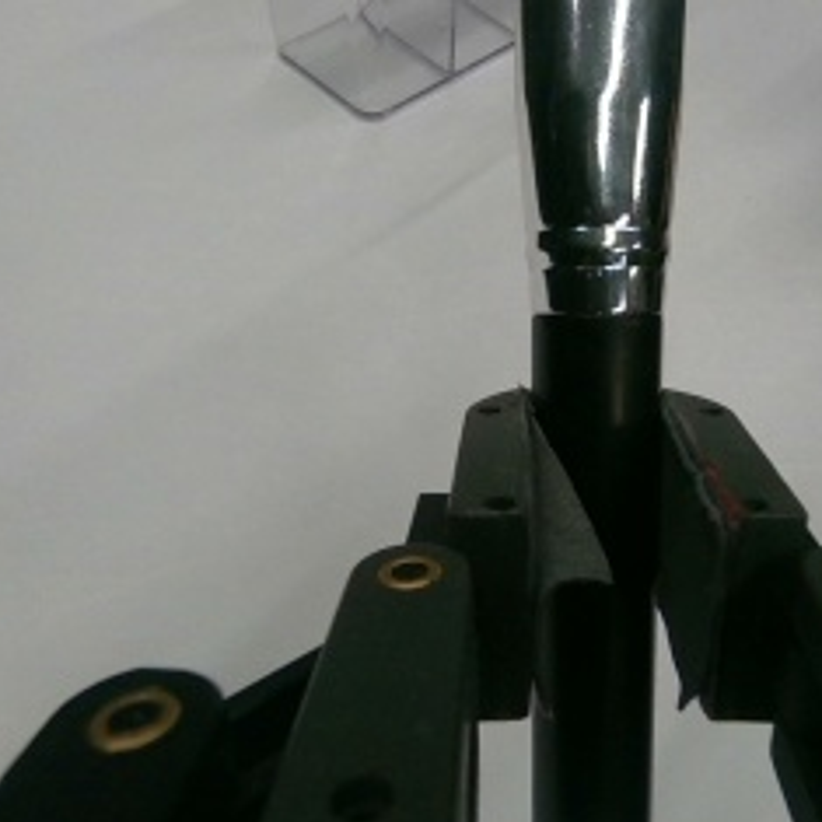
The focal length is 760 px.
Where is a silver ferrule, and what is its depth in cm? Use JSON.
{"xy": [596, 43], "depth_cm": 7.6}
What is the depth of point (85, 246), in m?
0.24
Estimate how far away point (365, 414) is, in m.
0.22
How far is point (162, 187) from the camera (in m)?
0.26
